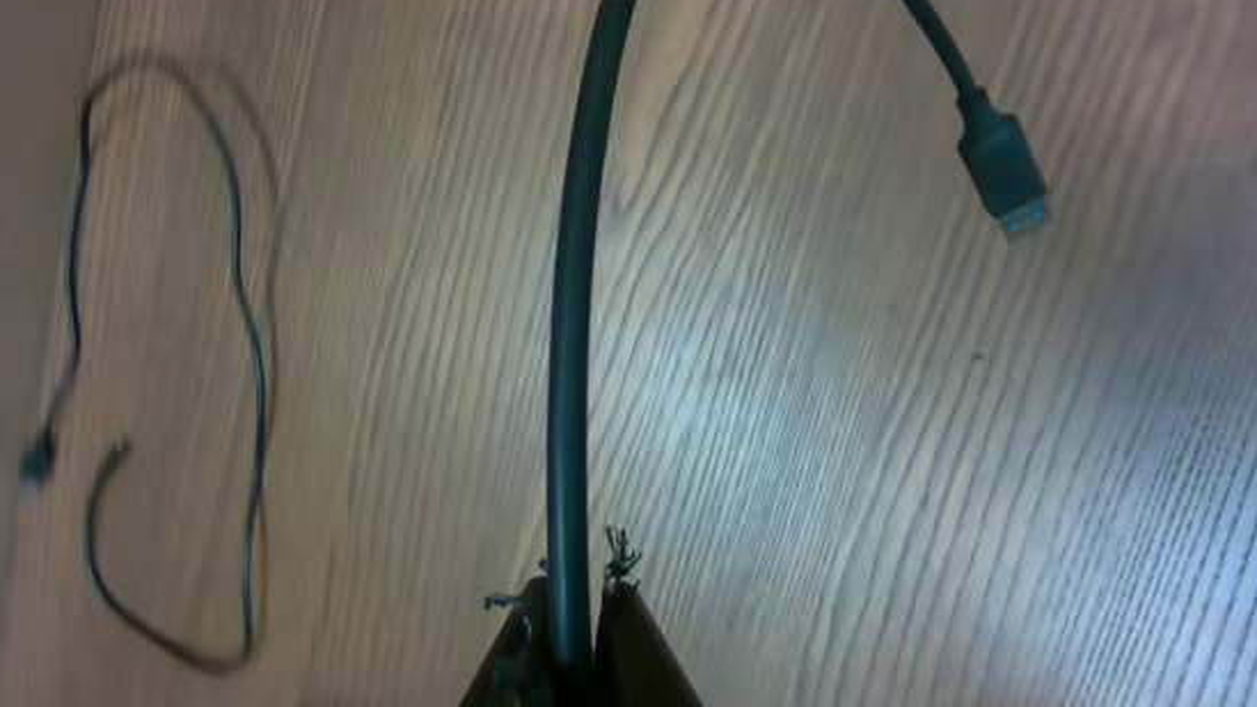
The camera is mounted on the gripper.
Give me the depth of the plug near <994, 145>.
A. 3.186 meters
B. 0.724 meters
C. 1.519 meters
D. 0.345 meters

D

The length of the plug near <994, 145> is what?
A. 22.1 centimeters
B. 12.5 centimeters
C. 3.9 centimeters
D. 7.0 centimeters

D

